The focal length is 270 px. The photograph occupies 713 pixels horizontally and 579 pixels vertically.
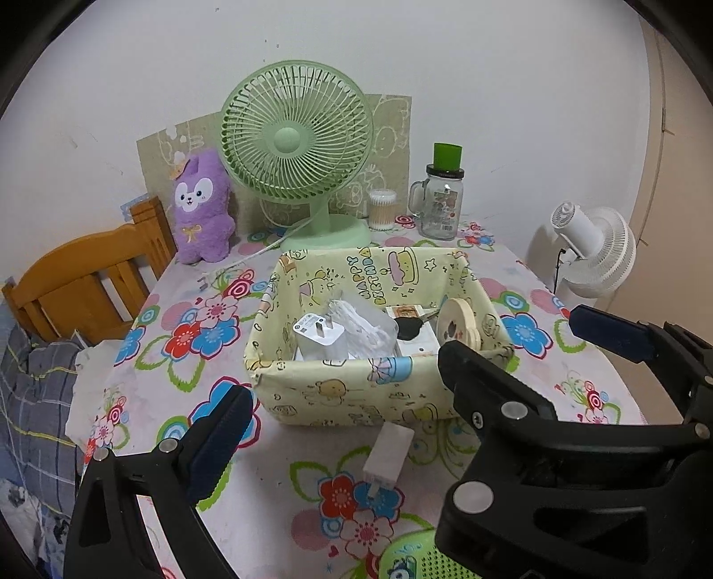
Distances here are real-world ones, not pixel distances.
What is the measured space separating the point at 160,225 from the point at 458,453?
66.3 centimetres

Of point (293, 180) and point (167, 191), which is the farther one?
point (167, 191)

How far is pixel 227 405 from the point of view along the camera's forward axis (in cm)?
9.2

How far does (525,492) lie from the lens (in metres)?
0.036

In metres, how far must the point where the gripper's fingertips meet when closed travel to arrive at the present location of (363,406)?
0.083

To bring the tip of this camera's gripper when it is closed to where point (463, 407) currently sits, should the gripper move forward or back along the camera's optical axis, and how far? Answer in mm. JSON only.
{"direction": "back", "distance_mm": 55}

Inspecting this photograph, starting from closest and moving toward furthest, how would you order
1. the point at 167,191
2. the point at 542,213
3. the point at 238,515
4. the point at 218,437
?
1. the point at 218,437
2. the point at 238,515
3. the point at 167,191
4. the point at 542,213

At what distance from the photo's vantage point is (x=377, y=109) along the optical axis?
44.7 cm

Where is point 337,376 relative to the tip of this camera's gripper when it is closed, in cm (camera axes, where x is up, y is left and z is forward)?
(-0.7, 1.4, 4.1)

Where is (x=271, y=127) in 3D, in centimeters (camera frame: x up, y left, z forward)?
(23.1, 11.0, 27.4)

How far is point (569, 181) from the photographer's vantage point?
0.598m

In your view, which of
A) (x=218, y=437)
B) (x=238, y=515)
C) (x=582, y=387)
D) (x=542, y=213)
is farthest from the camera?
(x=542, y=213)

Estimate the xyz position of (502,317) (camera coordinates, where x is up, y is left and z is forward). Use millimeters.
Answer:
(-8, -197, 343)

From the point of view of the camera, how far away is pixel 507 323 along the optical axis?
33.4 centimetres

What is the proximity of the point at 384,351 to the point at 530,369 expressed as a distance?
181 millimetres

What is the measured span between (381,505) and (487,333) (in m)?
0.167

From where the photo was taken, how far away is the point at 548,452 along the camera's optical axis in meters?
0.040

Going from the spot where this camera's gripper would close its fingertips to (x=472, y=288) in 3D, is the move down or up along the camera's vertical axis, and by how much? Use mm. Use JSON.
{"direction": "up", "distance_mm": 57}

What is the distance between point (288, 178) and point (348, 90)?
14.5 centimetres

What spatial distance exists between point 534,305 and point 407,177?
388mm

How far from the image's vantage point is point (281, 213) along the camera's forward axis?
21.81 inches

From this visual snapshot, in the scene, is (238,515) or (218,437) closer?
(218,437)

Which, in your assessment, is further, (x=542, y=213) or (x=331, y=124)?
(x=542, y=213)

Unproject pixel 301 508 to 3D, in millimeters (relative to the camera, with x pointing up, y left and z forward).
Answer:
(-162, 48, 179)

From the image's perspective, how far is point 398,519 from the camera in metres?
0.171

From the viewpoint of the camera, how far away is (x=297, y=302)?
30.2cm

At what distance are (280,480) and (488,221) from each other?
29.15 inches
